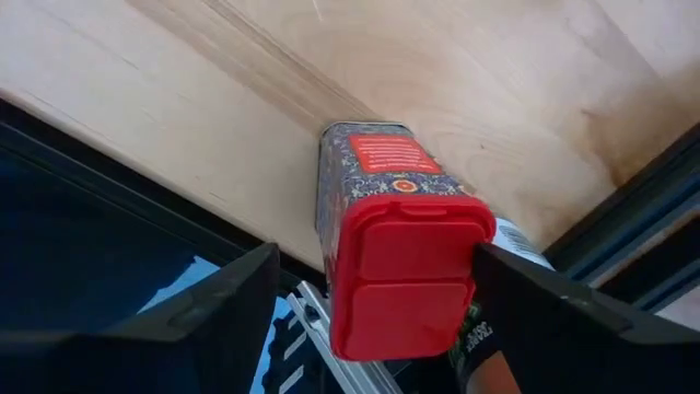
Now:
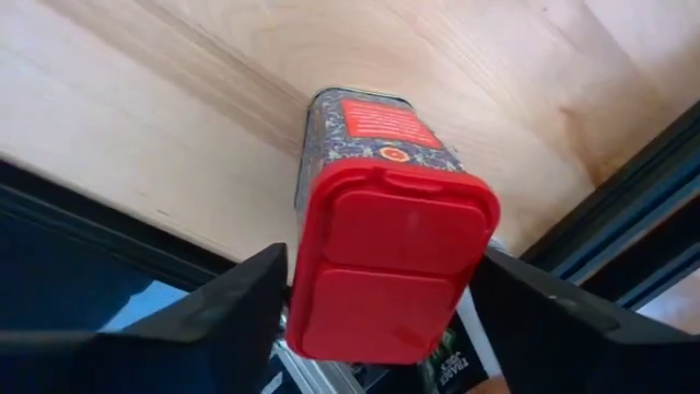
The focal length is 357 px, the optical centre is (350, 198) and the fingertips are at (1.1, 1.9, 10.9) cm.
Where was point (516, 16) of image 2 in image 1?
[543, 25]
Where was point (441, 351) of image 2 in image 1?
[468, 323]
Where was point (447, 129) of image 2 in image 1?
[475, 127]
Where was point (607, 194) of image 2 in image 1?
[625, 197]
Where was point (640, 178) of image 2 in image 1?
[653, 186]
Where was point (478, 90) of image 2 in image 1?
[504, 91]
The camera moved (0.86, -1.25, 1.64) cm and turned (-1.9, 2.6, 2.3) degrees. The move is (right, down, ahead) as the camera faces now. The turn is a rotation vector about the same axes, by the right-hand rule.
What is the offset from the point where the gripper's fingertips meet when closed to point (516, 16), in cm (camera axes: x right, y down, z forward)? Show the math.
In image 1: (543, 25)
Lens distortion: small
Without the rotation = (543, 25) rotated by (1.9, -2.6, -2.3) degrees = (518, 7)
Parallax in y = 7 - 16 = -9 px, too small to triangulate
Depth ~ 14.2 cm
Right of the camera = (x - centre x) * depth / focal length = (516 - 350) * 14.2 / 357 = 6.6 cm
Down from the camera = (y - centre y) * depth / focal length = (16 - 198) * 14.2 / 357 = -7.2 cm
From the fingertips = (right, down, depth) - fingertips = (6.6, -7.2, 14.2) - (1.1, 1.9, 10.9) = (5.5, -9.1, 3.3) cm
Between the fingers? no
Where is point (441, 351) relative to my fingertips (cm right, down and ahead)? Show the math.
In image 1: (468, 323)
Lens distortion: small
Without the rotation = (468, 323) rotated by (1.9, -2.6, -2.3) degrees = (454, 304)
Parallax in y = 304 - 351 = -47 px
Pixels from centre = 304 - 198 = 106 px
Depth = (focal length * move down - pixels from centre * move ahead) / parallax = (357 * (-1.25) - 106 * 1.64) / (-47) = (-446.25 - 173.84) / (-47) = -620.09 / (-47) = 13.2 cm
Right of the camera = (x - centre x) * depth / focal length = (441 - 350) * 13.2 / 357 = 3.4 cm
Down from the camera = (y - centre y) * depth / focal length = (351 - 198) * 13.2 / 357 = 5.7 cm
From the fingertips = (right, down, depth) - fingertips = (3.4, 5.7, 13.2) - (1.1, 1.9, 10.9) = (2.3, 3.8, 2.3) cm
Between the fingers? no
